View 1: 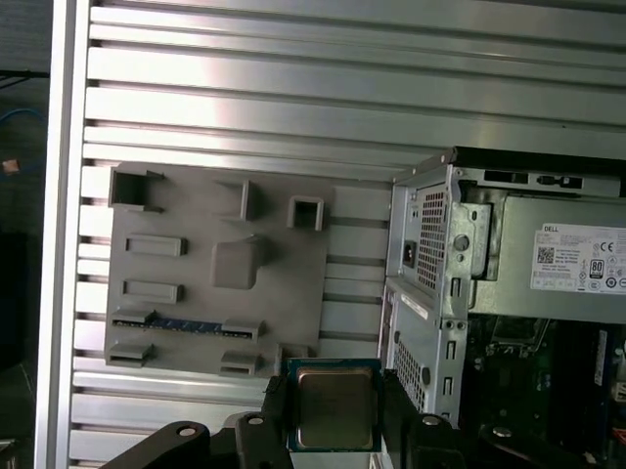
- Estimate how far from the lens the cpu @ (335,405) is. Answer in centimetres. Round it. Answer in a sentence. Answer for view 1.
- The cpu @ (335,405) sits about 15 cm away.
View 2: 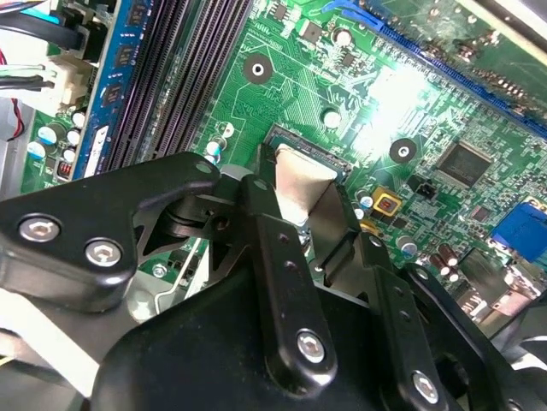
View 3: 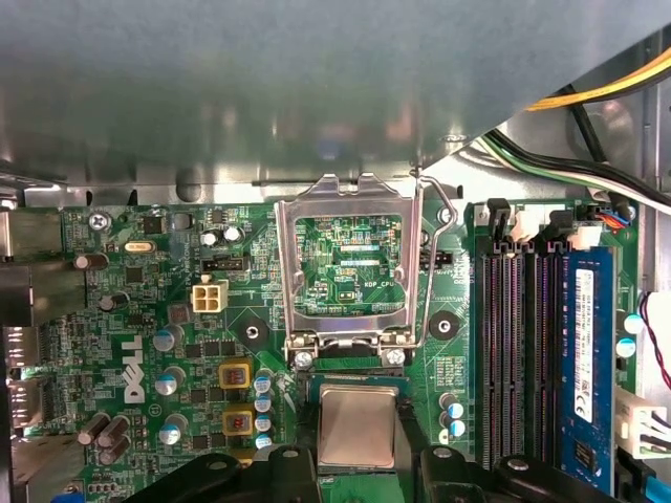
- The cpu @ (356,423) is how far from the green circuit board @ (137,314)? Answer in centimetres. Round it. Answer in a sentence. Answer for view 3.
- I'd say 9 cm.
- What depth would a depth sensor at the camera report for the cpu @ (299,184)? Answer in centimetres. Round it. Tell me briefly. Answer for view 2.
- 16 cm from the camera.
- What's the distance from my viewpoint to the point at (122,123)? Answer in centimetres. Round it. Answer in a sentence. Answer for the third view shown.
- It's roughly 7 cm from the lens.
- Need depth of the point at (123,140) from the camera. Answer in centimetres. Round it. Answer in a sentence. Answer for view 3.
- The point at (123,140) sits about 9 cm away.
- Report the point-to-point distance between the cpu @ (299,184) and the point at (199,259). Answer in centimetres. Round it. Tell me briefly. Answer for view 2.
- About 7 cm apart.
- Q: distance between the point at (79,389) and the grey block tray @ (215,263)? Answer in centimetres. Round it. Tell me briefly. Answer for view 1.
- roughly 28 cm
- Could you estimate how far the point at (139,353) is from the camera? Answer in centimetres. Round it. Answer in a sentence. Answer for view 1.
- Its depth is about 38 cm.
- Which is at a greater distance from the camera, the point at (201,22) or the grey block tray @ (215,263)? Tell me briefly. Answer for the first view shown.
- The point at (201,22).
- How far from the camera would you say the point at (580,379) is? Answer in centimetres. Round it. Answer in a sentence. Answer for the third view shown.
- The point at (580,379) sits about 15 cm away.
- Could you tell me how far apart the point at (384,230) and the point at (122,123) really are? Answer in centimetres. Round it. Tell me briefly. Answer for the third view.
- Close to 11 cm.
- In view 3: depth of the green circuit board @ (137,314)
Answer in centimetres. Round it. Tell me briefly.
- 16 cm.
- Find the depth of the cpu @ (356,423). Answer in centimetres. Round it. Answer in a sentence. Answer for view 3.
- That's 16 cm.
